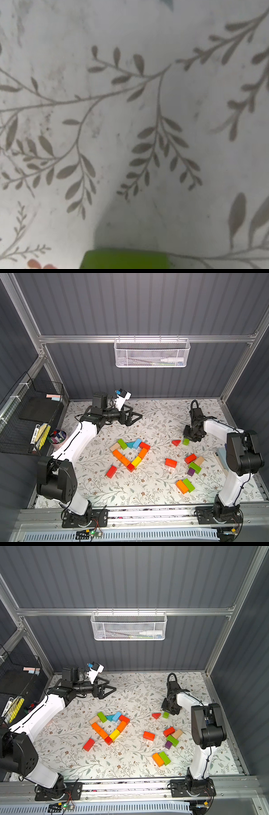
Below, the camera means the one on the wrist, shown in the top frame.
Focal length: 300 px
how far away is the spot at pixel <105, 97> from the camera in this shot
10.2 centimeters
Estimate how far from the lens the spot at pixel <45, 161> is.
10.8 centimeters
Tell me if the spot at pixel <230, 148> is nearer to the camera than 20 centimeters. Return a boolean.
True
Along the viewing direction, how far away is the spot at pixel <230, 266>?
10.0 centimeters
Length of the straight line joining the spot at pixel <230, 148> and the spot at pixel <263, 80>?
2.1 centimeters
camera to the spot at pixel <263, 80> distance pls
9.4 centimeters
